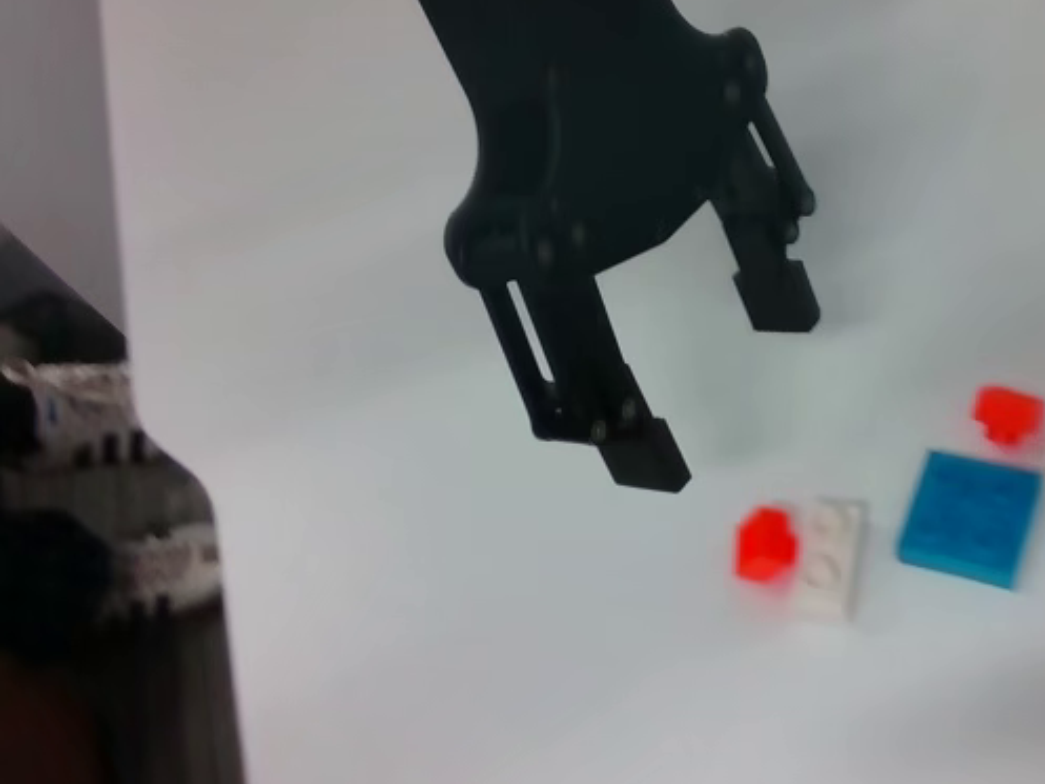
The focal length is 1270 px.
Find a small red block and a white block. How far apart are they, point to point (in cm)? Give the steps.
Small red block: at (768, 545), depth ≈ 34.2 cm
White block: at (835, 555), depth ≈ 34.3 cm
Gap in the image plane ≈ 1.8 cm
Depth gap = 34.3 - 34.2 = 0.1 cm
Total distance = sqrt(gap in the image plane^2 + depth gap^2) = sqrt(1.8^2 + 0.1^2) = 1.8 cm
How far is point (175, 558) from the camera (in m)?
1.273
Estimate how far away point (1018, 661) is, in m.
0.319
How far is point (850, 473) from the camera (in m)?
0.358
